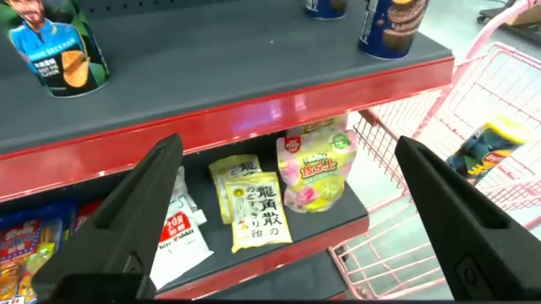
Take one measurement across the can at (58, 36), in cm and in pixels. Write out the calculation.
Physical span ~ 6.7 cm
Edges: (25, 60), (85, 19)
Span in the image = sqrt((85 - 25)**2 + (60 - 19)**2) = 73 px
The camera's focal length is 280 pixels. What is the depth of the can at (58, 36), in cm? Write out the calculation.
Depth = focal length * physical span / span in the image = 280 * 6.7 / 73 = 25.7 cm
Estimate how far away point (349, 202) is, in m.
0.694
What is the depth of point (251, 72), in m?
0.319
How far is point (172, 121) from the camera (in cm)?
26.9
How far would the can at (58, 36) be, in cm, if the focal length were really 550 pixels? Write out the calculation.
Depth = focal length * physical span / span in the image = 550 * 6.7 / 73 = 50.5 cm
